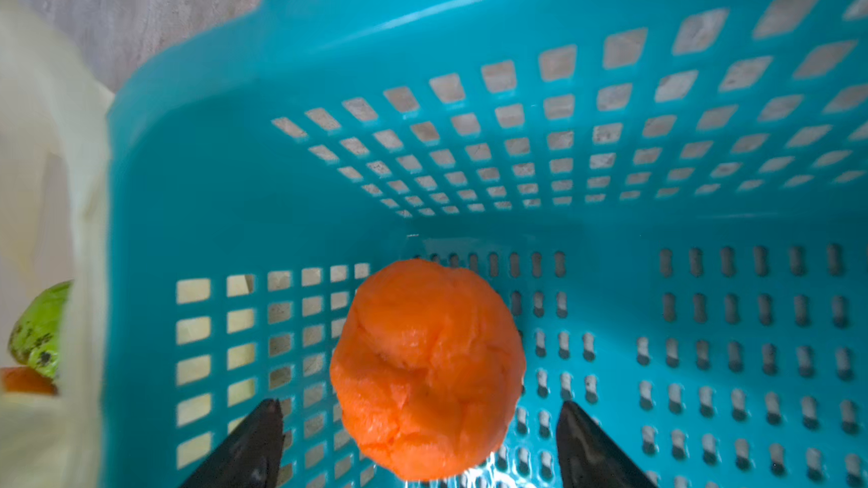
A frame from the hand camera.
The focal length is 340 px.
Measured from the fingertips in the gripper frame, the orange fruit lies 2 millimetres to the right, 2 millimetres up and 13 millimetres forward.
Measured from the fingertips in the gripper frame, the teal basket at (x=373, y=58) lies 8 millimetres to the left, 84 millimetres up and 6 millimetres forward.
